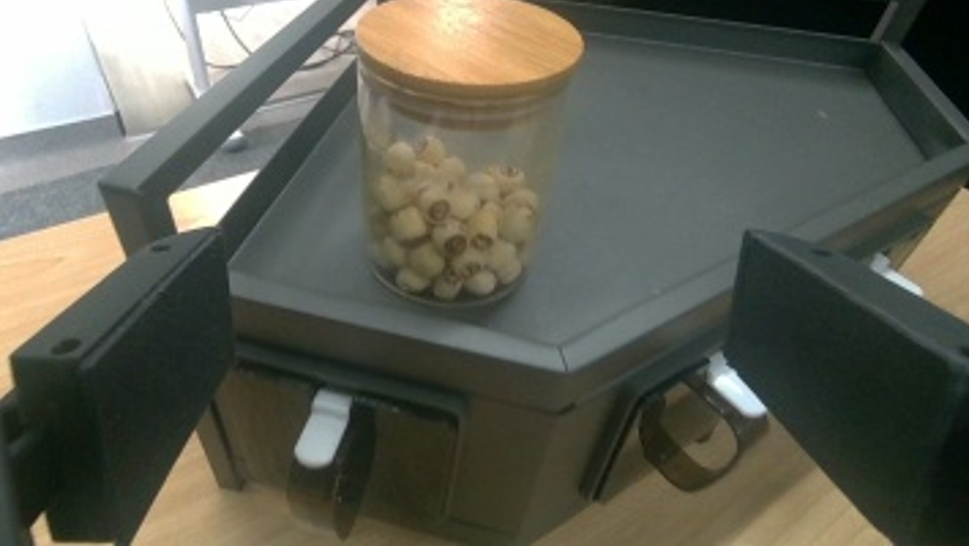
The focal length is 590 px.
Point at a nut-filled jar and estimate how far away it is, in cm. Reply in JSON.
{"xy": [465, 148], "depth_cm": 15.5}
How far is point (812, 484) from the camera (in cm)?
25.9
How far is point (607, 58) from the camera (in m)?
0.34
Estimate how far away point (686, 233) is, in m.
0.23
